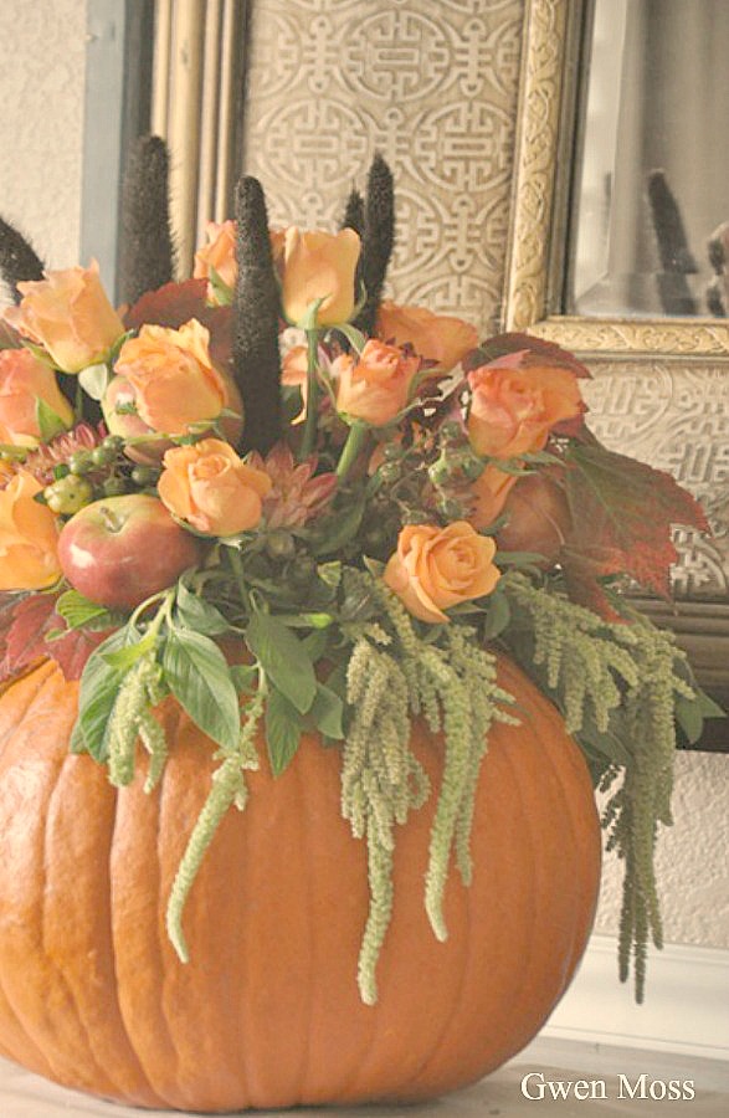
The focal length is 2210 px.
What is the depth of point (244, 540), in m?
1.136
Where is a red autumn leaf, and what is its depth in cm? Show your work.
Location: (621, 522)
Edges: (605, 611), (621, 455)
Size in pixels = sqrt((621 - 605)^2 + (611 - 455)^2) = 157 px
Real size ≈ 8.8 cm
Distance from the camera = focal length * real size / size in pixels = 2210 * 8.8 / 157 = 123.9 cm
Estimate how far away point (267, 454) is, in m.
1.163
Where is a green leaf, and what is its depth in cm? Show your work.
Location: (98, 698)
Edges: (88, 752), (112, 634)
Size in pixels = sqrt((112 - 88)^2 + (752 - 634)^2) = 120 px
Real size ≈ 6.1 cm
Distance from the camera = focal length * real size / size in pixels = 2210 * 6.1 / 120 = 112.3 cm
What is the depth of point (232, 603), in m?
1.156
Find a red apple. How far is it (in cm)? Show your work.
Location: (124, 550)
Edges: (58, 558), (199, 542)
Size in pixels = sqrt((199 - 58)^2 + (558 - 542)^2) = 142 px
Real size ≈ 7.2 cm
Distance from the camera = focal length * real size / size in pixels = 2210 * 7.2 / 142 = 112.1 cm
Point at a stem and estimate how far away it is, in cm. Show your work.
Location: (311, 396)
Edges: (304, 460), (314, 329)
Size in pixels = sqrt((314 - 304)^2 + (460 - 329)^2) = 131 px
Real size ≈ 7.0 cm
Distance from the camera = focal length * real size / size in pixels = 2210 * 7.0 / 131 = 118.1 cm
